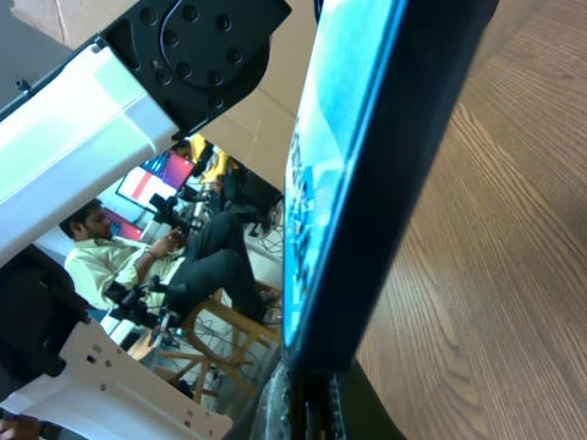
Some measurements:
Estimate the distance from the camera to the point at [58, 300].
0.305 m
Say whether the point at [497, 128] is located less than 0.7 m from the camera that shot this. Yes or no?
yes
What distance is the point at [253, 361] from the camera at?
2.399 m
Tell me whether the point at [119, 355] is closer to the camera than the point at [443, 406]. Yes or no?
yes
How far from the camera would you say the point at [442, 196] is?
0.587 m
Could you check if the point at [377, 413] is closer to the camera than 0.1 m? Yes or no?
yes
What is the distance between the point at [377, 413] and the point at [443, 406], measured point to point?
0.401 m
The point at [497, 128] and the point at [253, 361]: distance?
2.150 m
